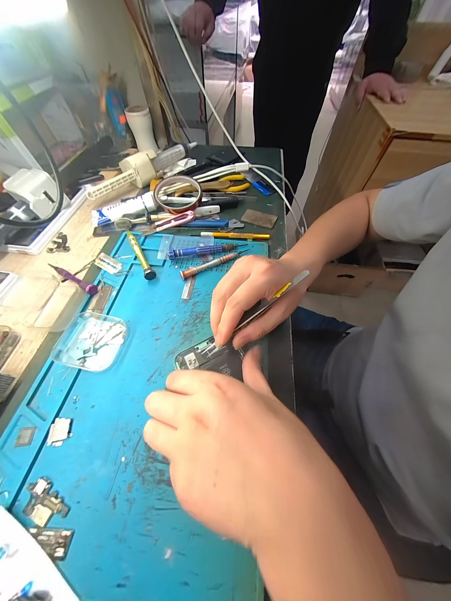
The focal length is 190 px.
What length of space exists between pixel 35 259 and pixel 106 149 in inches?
12.17

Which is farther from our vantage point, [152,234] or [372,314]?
[372,314]

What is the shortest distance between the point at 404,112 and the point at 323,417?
875 millimetres

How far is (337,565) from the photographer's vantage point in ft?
0.28

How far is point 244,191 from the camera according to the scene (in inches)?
15.52

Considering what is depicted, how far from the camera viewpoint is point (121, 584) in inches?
5.43

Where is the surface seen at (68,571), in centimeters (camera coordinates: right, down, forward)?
(-11.4, 19.7, 14.1)

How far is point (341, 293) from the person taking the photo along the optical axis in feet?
3.61

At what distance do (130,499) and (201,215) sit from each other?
37.7cm

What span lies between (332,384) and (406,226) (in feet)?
0.95

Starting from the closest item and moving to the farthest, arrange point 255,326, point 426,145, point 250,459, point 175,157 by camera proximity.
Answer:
point 250,459, point 255,326, point 175,157, point 426,145

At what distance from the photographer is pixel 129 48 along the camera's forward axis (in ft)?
1.27

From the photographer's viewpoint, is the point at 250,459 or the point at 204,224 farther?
the point at 204,224

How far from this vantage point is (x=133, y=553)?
0.477ft

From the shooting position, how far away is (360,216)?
30.5 centimetres

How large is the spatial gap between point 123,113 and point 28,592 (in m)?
0.69

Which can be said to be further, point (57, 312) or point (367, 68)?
point (367, 68)

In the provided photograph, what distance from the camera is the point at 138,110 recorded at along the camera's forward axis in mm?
426

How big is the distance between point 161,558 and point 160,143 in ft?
2.29

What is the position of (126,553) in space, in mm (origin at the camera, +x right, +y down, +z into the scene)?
(-75, 191, 146)

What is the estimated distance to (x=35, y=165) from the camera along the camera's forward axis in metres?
0.39

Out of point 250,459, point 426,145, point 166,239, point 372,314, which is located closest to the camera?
point 250,459

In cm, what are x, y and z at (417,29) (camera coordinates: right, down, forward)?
(61.7, -87.2, 62.1)
